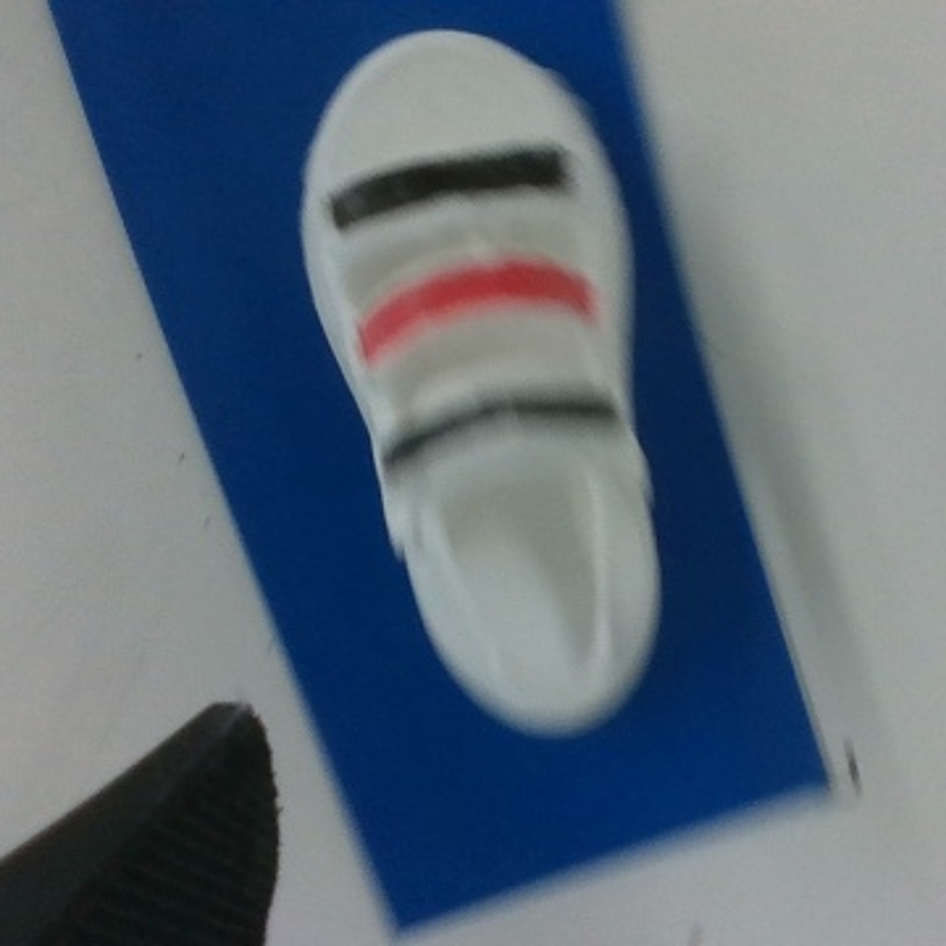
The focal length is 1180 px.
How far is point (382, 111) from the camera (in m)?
0.188
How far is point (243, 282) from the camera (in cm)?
22.6
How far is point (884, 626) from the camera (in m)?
0.238
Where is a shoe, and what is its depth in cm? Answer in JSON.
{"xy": [466, 214], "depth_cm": 18.6}
